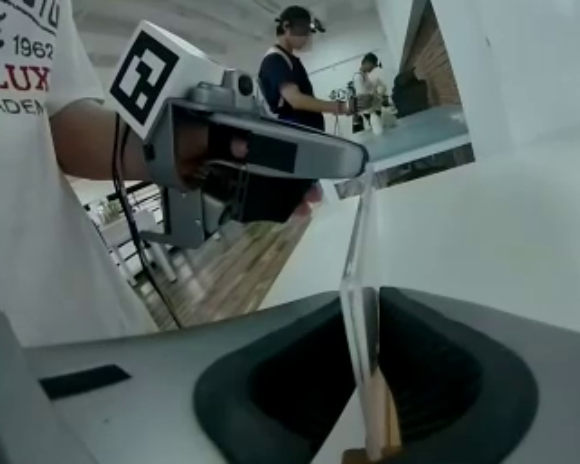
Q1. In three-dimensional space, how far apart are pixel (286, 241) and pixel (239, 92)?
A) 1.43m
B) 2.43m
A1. B

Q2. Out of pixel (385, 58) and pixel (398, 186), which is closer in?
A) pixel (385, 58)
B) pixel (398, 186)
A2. B

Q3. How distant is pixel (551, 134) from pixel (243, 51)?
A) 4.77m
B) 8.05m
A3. A

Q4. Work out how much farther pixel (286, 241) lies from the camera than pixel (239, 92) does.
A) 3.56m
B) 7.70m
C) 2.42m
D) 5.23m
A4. C

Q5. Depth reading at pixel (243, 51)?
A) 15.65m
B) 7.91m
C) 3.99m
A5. C

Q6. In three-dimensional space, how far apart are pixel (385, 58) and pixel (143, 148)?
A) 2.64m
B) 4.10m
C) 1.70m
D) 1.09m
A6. B

